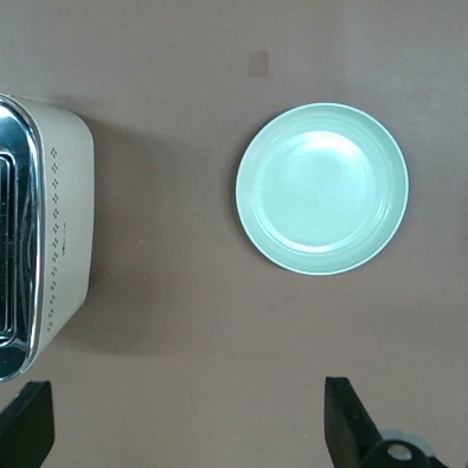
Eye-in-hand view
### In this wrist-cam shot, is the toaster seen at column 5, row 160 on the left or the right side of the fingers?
Left

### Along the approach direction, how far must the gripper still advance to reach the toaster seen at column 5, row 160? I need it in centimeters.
20.4cm

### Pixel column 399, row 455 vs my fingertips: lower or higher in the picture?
Lower

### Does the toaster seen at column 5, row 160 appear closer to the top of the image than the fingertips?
Yes

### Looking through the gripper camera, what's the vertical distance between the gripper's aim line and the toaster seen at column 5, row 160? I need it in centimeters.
8.8cm up

